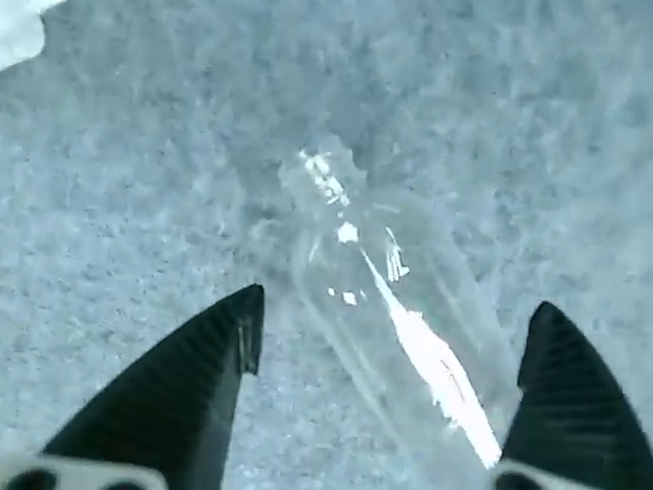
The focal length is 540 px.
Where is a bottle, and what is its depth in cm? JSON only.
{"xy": [386, 285], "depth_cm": 15.9}
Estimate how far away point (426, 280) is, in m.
0.156
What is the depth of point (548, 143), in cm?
14.7
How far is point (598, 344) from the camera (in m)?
0.168
